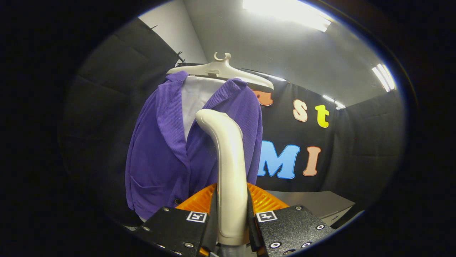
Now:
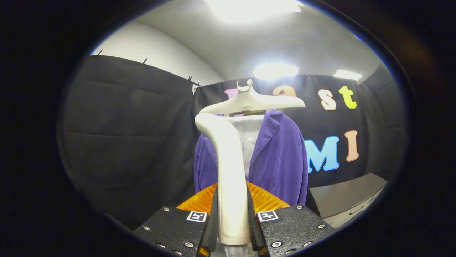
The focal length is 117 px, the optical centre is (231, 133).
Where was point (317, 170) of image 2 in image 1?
[271, 174]
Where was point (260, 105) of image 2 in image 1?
[227, 74]
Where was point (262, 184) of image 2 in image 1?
[198, 152]
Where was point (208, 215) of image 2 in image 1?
on the gripper
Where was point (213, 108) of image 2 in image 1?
[183, 68]
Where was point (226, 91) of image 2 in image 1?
hidden
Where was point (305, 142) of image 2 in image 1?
[264, 141]
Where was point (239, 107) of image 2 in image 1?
[206, 70]
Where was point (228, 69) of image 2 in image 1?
hidden
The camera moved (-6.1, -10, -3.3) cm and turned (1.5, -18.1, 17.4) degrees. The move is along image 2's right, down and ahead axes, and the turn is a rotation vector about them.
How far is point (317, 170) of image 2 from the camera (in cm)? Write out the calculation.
In image 1: (271, 174)
Lens distortion: too large to triangulate
Estimated depth ≈ 67.6 cm
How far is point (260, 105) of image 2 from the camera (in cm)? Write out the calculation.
In image 1: (227, 74)
Lens distortion: too large to triangulate
Estimated depth ≈ 34.8 cm
